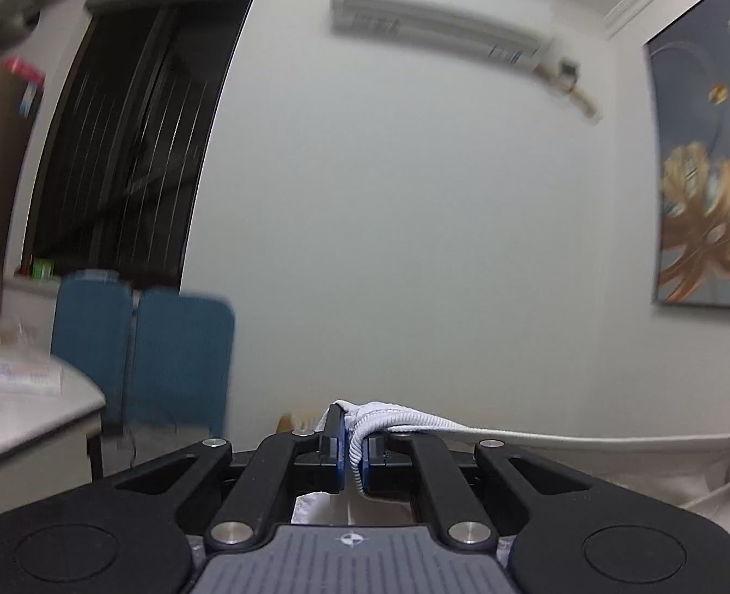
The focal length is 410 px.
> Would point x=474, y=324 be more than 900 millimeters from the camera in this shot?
Yes
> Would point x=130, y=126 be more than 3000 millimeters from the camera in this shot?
No
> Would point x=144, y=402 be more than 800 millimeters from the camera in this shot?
Yes
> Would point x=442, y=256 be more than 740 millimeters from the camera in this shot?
Yes
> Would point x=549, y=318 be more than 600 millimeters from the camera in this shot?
Yes
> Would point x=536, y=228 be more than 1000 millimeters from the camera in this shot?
Yes
